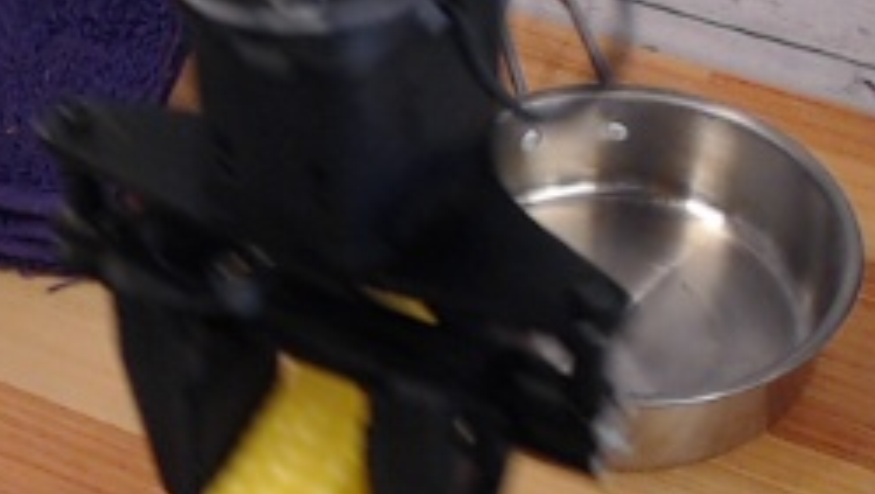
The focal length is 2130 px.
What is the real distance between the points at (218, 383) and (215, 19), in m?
0.091
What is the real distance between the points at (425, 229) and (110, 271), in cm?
5.4
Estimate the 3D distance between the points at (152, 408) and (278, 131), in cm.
7.0
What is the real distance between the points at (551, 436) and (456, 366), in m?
0.018
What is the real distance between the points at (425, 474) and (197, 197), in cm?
5.4
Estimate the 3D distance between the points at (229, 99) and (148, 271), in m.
0.042
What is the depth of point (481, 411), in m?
0.320
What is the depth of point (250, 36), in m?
0.283
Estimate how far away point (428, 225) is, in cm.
31.6
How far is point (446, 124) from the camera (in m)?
0.321
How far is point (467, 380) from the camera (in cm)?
31.1
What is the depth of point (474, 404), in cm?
31.7
